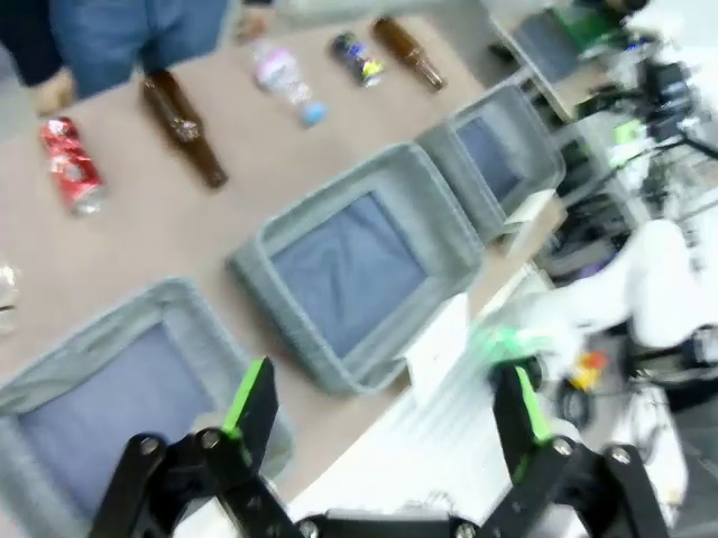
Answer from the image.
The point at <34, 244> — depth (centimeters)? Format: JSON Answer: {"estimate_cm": 35.5}
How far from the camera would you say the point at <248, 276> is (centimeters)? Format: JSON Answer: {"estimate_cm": 45.6}
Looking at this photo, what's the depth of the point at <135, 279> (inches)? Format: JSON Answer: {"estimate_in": 16.3}
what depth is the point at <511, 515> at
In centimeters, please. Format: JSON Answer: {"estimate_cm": 7.2}
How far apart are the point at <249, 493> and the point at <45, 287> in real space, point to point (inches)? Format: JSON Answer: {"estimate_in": 16.0}
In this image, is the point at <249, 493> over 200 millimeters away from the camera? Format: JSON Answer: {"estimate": false}
